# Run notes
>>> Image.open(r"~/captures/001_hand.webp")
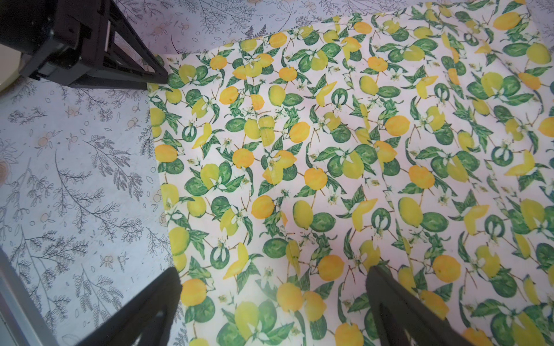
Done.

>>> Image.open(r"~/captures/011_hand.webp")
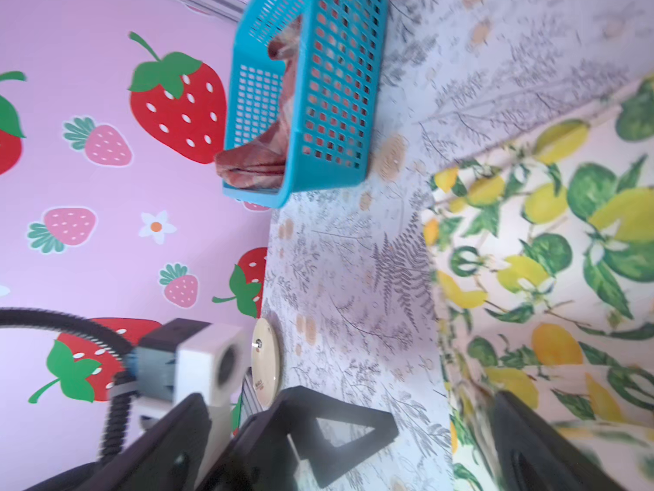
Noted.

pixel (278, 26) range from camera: 0.445 metres
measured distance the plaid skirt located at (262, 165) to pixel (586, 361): 0.393 metres
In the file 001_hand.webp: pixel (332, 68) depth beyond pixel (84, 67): 0.092 metres
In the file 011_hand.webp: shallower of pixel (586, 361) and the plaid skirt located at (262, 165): Pixel (586, 361)
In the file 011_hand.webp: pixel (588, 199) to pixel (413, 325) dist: 0.159 metres
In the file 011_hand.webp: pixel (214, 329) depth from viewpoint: 0.164 metres
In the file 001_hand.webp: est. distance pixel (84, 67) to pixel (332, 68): 0.244 metres
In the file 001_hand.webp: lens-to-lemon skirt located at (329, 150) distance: 0.215 metres
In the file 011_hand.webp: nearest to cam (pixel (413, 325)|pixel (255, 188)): Pixel (413, 325)
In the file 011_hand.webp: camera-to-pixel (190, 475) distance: 0.089 metres
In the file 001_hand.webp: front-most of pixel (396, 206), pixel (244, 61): Pixel (396, 206)
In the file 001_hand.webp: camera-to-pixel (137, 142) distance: 0.234 metres
